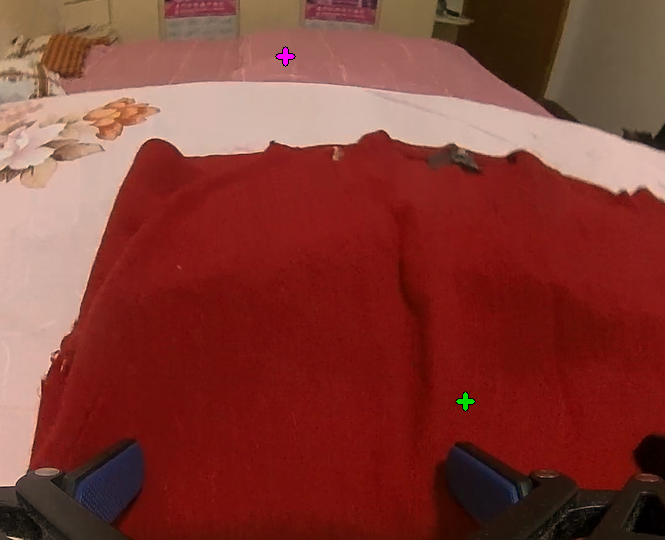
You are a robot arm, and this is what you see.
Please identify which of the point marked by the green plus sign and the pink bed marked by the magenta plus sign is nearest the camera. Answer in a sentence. Pretty sure it's the point marked by the green plus sign.
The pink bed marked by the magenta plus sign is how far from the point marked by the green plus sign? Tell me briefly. Approximately 140.0 centimeters.
